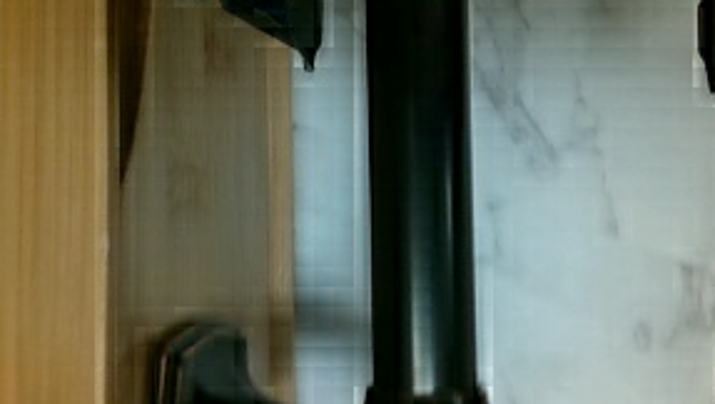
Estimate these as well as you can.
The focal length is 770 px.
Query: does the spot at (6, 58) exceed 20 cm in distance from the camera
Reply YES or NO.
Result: NO
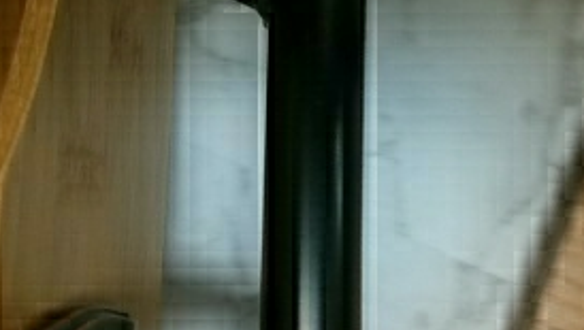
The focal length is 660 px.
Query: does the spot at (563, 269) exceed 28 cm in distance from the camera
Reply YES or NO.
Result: NO
